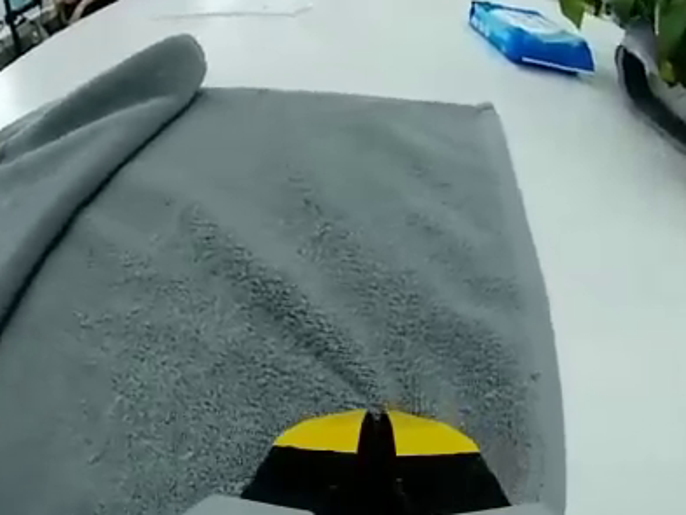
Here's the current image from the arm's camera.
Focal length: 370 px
Q: Determine whether the surface at (611, 240) is positioned farther from the camera than the surface at (189, 65). Yes or no?
A: no
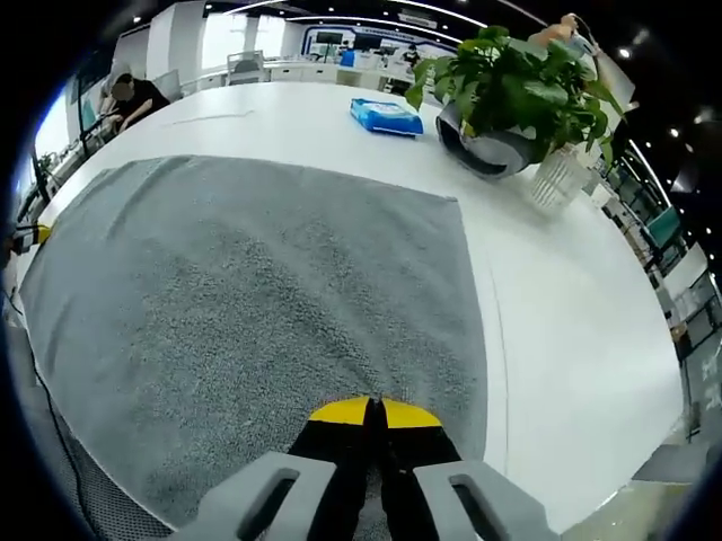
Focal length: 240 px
Q: Determine whether the surface at (266, 171) is positioned farther from the camera than the surface at (349, 424). Yes or no?
A: yes
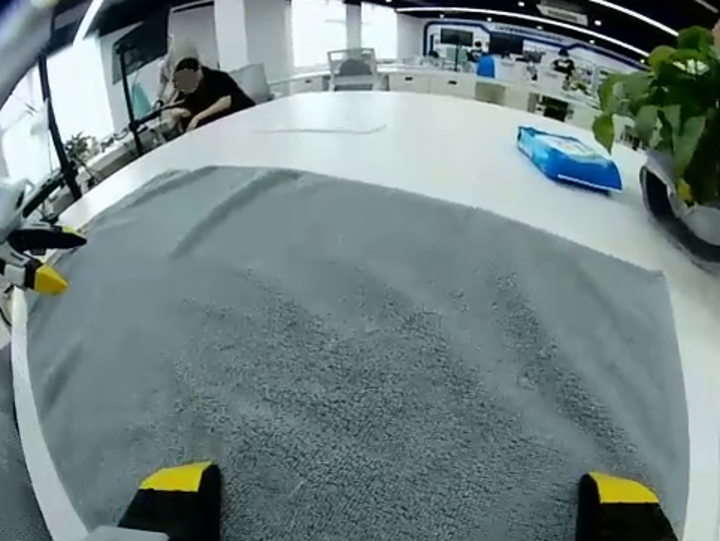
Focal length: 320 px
Q: Determine whether the surface at (548, 455) is positioned farther from the camera than the surface at (649, 305). Yes or no?
A: no
